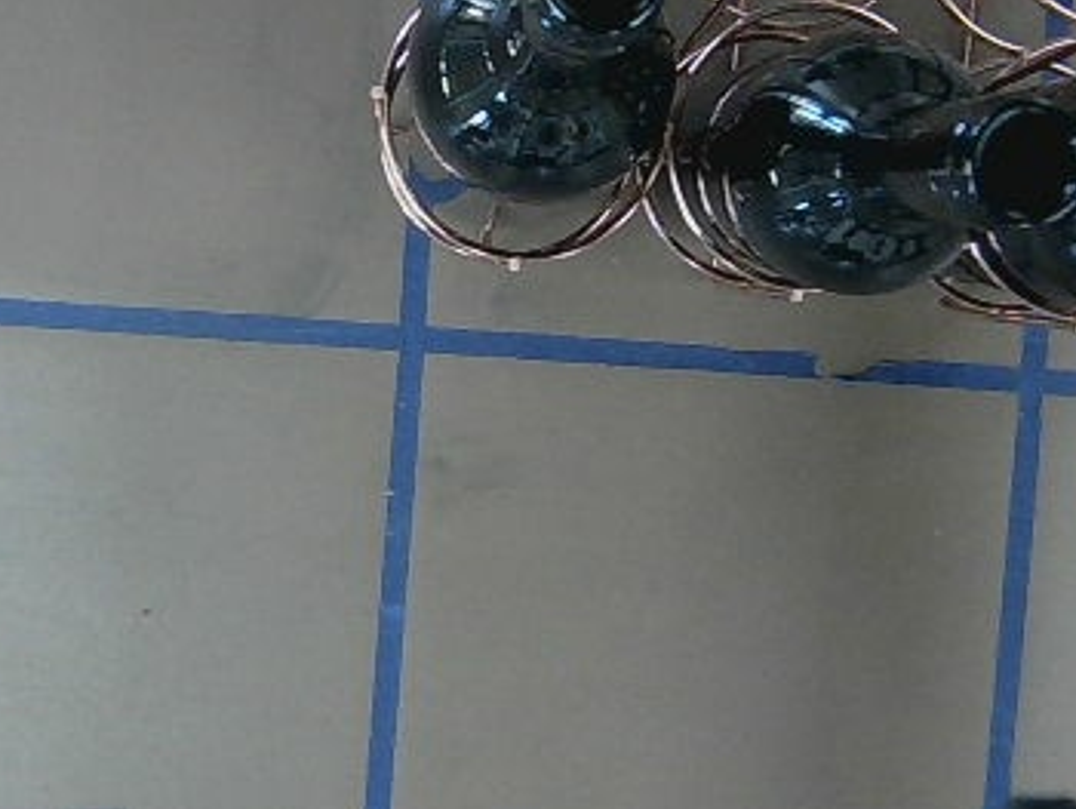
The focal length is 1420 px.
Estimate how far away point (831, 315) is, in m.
0.539
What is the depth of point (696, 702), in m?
0.543
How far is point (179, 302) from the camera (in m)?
0.531
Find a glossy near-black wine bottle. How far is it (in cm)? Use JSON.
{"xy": [570, 13], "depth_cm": 27.8}
